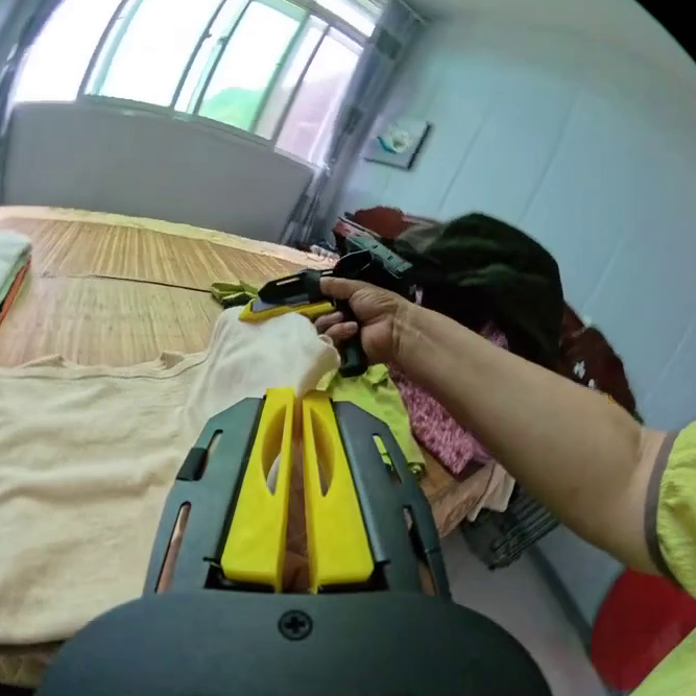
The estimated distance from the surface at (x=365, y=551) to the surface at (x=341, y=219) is 255.2 cm.
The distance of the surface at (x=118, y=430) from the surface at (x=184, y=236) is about 116.1 cm.
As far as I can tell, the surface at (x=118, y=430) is 27.6 cm from the camera.
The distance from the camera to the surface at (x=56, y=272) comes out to 48.4 cm.
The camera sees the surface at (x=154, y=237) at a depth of 98.9 cm.
